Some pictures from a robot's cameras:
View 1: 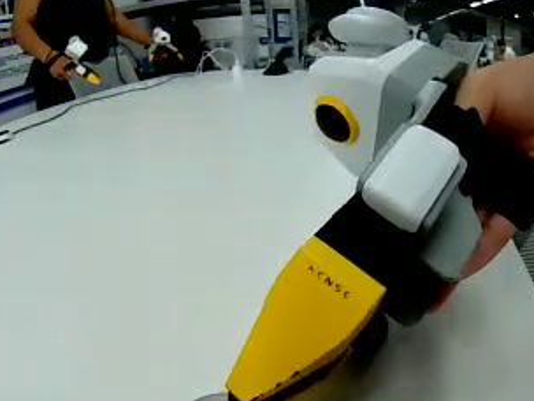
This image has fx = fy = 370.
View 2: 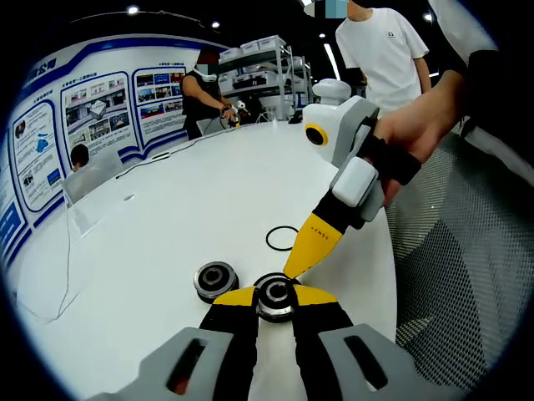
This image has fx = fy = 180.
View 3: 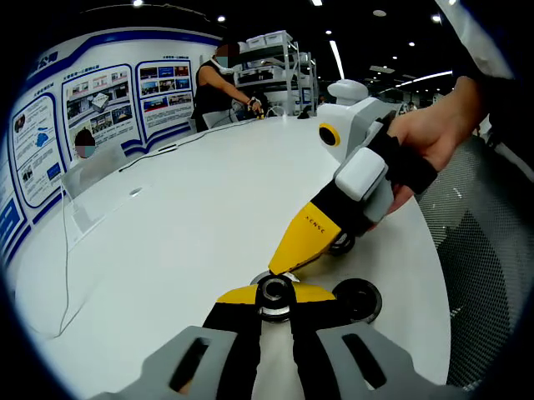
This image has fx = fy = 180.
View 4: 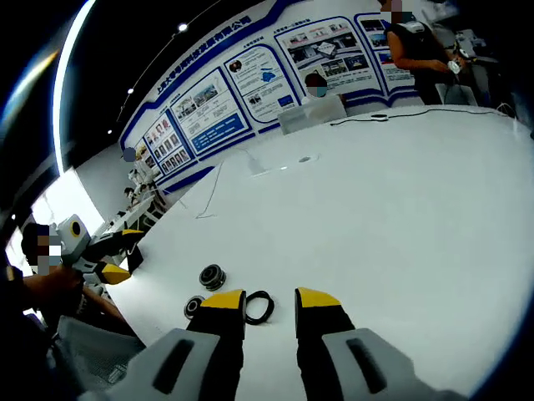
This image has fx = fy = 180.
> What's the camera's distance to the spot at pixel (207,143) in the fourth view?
103.1 inches
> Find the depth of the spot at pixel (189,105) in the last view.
87.7 inches
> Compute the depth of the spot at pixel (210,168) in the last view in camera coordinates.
115.4 inches
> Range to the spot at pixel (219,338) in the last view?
2.1 inches
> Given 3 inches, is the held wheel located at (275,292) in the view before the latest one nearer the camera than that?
No
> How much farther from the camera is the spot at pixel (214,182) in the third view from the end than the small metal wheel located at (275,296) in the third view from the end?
10.7 inches
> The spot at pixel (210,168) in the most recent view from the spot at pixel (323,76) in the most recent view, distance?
91.4 inches
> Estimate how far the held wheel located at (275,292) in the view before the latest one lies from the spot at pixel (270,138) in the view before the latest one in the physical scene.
25.0 inches
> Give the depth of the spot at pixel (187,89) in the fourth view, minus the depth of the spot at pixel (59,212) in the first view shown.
68.1 inches
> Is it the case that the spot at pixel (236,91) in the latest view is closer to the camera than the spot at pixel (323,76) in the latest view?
No
